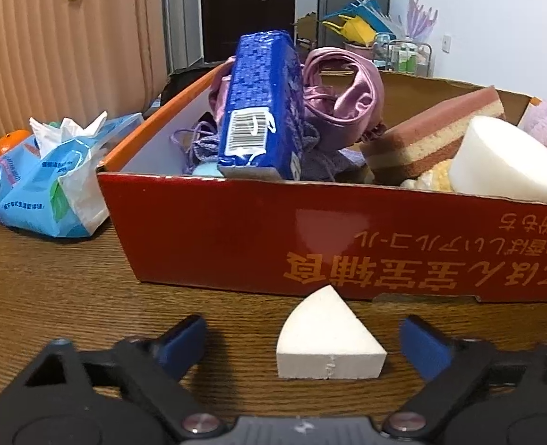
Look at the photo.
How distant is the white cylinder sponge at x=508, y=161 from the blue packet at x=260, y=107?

Approx. 103 millimeters.

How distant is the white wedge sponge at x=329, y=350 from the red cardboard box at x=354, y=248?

Approx. 44 millimeters.

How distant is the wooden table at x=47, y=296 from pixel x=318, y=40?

Approx. 2829 millimeters.

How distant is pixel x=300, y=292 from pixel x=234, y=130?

Approx. 83 millimeters.

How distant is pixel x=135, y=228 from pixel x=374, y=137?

Approx. 155 millimeters.

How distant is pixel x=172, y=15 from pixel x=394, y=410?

Approx. 3895 millimeters.

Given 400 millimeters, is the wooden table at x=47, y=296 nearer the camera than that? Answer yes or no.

Yes.

